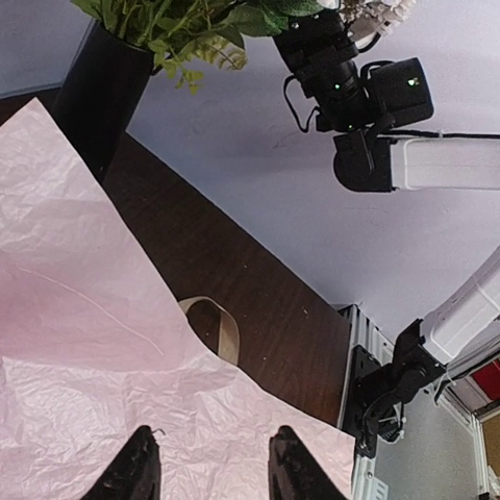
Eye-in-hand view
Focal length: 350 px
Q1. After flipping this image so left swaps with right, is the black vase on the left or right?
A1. right

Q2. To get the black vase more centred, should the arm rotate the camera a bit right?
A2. no

